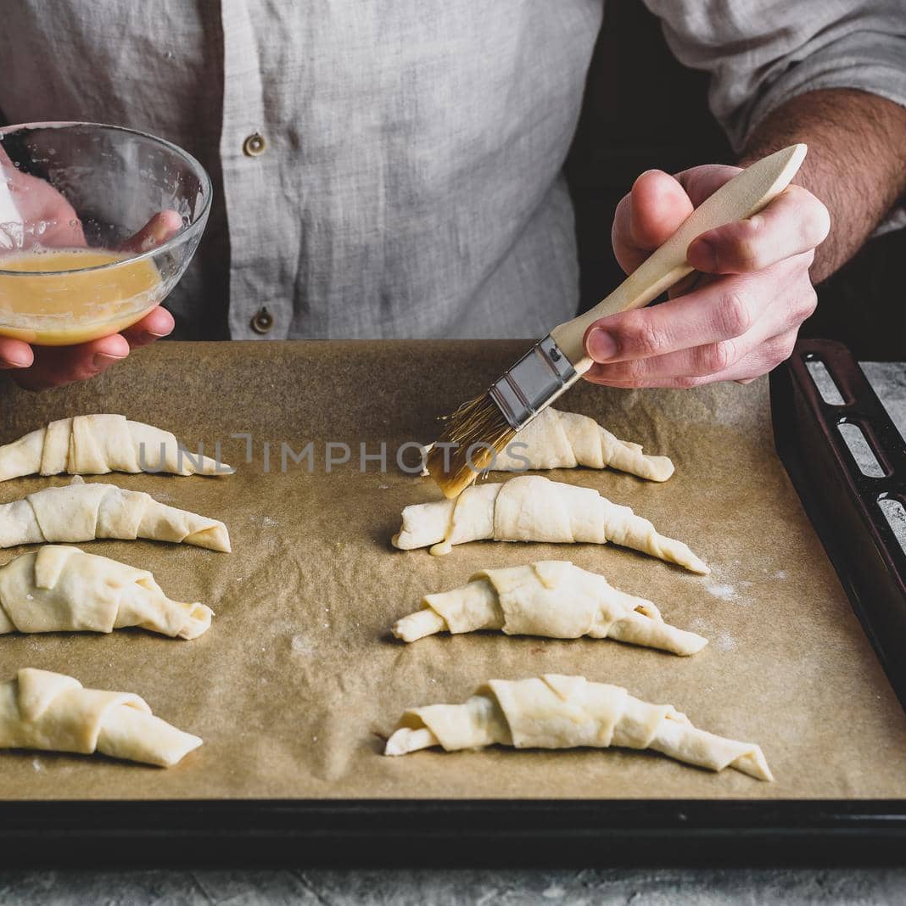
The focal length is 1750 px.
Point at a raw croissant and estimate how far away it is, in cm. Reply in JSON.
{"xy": [568, 724], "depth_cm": 59.8}
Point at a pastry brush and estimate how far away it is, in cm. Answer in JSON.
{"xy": [568, 339], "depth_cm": 65.9}
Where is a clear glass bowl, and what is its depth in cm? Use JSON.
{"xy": [53, 226], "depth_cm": 72.6}
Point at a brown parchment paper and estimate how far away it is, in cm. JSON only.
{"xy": [325, 598], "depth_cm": 67.4}
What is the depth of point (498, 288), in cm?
86.4
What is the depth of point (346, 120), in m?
0.760
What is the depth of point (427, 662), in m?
0.644
